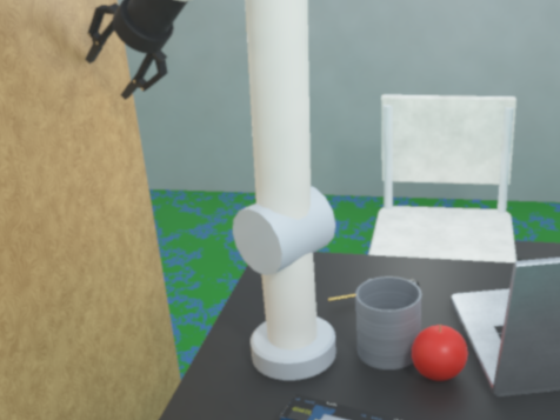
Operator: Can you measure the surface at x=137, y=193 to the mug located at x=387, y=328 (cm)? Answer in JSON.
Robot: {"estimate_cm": 54.0}
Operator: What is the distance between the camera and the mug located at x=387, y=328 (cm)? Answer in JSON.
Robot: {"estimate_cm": 95.6}
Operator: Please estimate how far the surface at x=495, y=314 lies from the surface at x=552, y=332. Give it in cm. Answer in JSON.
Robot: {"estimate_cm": 21.0}
